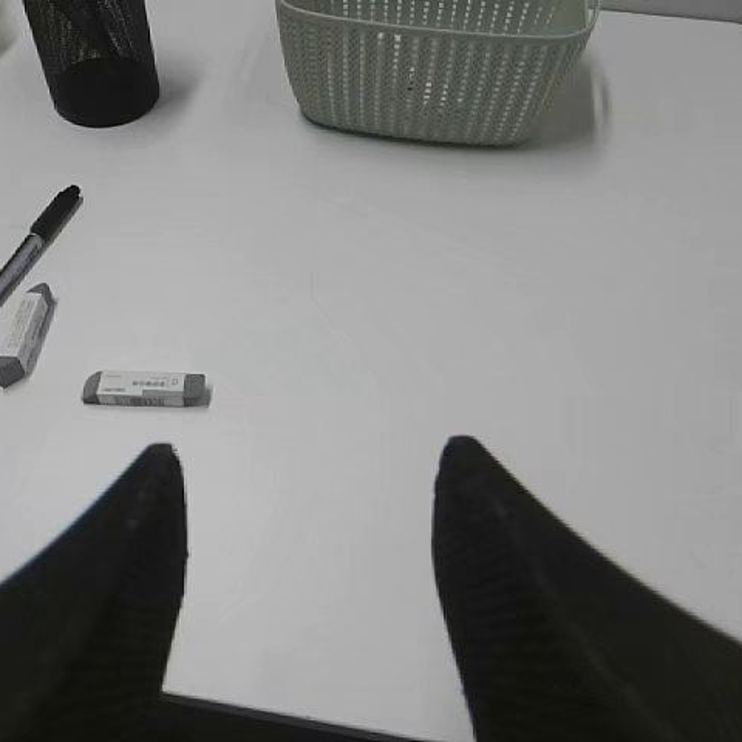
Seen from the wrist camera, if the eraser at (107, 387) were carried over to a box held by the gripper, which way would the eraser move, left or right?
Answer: right
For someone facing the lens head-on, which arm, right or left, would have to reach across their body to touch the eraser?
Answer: left
